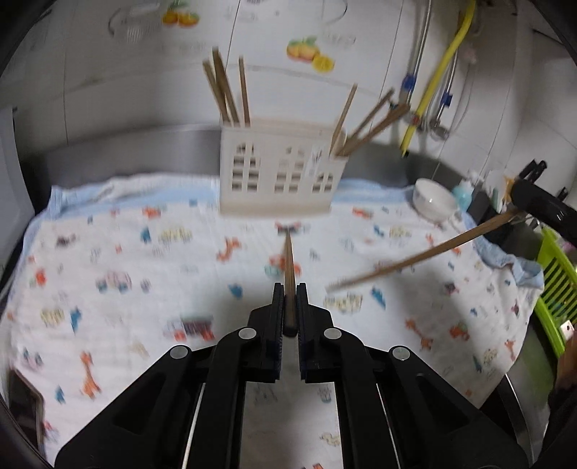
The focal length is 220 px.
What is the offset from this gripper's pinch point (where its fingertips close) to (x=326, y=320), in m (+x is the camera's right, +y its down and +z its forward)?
(0.016, 0.004, -0.037)

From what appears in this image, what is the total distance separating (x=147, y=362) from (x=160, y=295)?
7.9cm

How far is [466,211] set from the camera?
0.489m

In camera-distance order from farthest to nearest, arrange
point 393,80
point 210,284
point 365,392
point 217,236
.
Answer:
point 393,80 → point 217,236 → point 210,284 → point 365,392

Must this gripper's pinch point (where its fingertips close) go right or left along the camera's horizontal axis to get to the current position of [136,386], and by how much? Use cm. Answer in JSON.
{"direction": "left", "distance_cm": 5.0}

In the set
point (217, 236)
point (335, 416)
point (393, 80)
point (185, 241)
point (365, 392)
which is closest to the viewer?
point (365, 392)

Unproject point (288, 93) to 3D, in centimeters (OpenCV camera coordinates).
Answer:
(-0.5, -26.1, 35.7)

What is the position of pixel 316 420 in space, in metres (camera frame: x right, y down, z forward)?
(0.022, 0.165, 0.144)

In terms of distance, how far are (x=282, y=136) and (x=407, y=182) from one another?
18.74 inches

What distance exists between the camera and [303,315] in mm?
94

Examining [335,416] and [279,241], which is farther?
[279,241]

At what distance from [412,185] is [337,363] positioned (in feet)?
2.157

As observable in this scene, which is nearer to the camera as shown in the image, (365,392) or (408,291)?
(365,392)

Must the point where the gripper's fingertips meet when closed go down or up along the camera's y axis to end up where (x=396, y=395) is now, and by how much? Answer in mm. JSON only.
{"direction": "down", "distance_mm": 18}

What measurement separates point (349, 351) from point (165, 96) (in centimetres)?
42.3

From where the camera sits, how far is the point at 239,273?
0.849 feet

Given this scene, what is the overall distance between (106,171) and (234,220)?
0.907 ft

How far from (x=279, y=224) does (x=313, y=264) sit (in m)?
0.089

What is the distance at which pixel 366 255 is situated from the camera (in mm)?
326

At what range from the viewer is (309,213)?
0.374 meters

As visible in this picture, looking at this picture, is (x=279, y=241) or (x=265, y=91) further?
(x=265, y=91)

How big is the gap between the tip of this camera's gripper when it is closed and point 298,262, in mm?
160

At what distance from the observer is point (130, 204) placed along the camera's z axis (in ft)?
1.007

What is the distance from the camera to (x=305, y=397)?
16.2cm

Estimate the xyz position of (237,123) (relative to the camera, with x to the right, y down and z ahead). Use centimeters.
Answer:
(-6.6, -13.7, 24.8)

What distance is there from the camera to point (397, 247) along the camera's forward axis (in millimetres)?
357

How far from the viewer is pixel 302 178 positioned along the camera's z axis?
323mm
